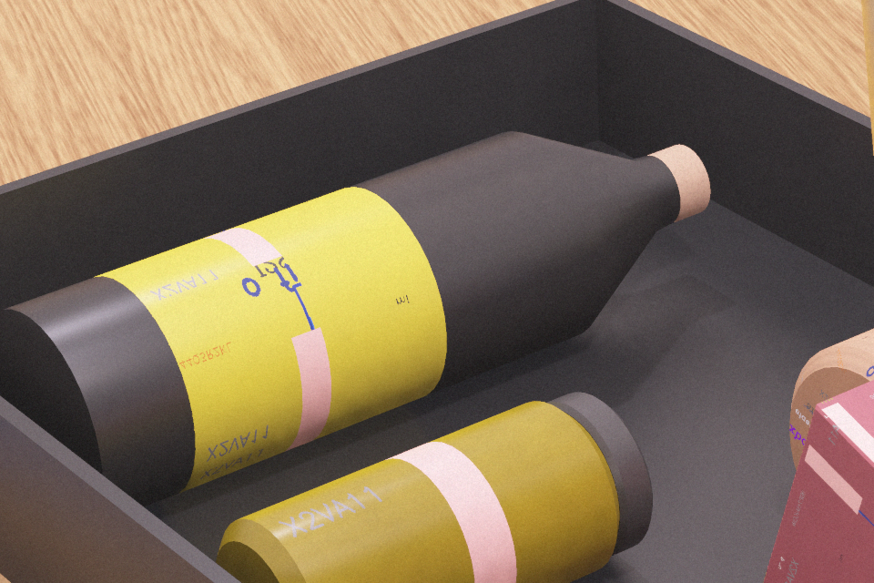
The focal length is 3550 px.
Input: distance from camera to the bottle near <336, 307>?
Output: 1.34 meters
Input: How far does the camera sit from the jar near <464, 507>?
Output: 1.23 meters
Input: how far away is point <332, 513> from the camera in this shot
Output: 1.22 meters
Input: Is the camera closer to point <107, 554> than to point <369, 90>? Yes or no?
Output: Yes
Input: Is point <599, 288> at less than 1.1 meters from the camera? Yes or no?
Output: No
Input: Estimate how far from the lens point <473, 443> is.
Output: 1.25 meters
